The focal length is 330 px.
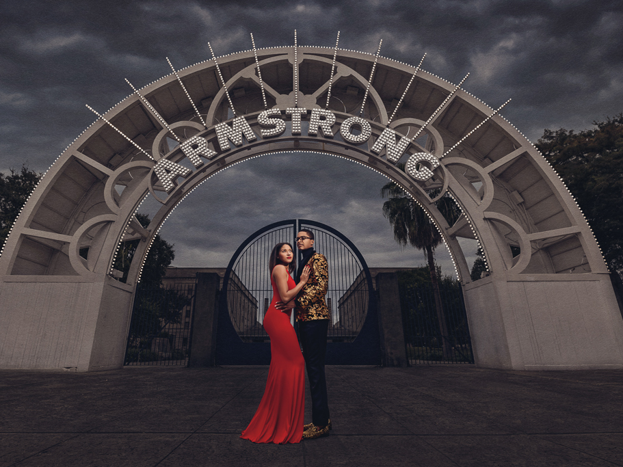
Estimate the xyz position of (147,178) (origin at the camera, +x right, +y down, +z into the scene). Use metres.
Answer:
(-5.93, -2.00, 11.58)

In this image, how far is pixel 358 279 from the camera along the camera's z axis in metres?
15.9

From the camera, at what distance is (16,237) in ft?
34.4

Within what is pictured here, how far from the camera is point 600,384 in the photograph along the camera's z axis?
696 cm

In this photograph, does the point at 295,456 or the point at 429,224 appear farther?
the point at 429,224

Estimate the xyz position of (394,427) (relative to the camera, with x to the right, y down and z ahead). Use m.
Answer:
(0.90, 2.11, 3.61)

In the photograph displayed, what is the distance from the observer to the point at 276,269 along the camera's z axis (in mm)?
3395

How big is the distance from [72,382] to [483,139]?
15263 mm

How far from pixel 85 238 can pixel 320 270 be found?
1174 cm

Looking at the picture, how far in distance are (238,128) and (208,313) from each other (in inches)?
277

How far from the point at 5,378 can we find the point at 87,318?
2402 mm

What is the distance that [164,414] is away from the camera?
414 centimetres

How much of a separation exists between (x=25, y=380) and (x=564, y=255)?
16.7m

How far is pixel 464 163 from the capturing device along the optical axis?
12.0 metres

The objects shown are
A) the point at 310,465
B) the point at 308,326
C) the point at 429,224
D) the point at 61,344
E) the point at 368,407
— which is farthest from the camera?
the point at 429,224

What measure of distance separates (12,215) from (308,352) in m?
30.0

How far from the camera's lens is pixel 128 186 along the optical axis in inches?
484

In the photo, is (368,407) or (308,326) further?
(368,407)

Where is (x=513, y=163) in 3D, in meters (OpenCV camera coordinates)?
(7.55, -2.65, 12.55)

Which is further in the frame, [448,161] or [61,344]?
[448,161]

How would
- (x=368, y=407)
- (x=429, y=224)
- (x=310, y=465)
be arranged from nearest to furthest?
(x=310, y=465) < (x=368, y=407) < (x=429, y=224)

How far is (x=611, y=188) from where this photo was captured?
14.3 m

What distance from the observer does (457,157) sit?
12222 mm
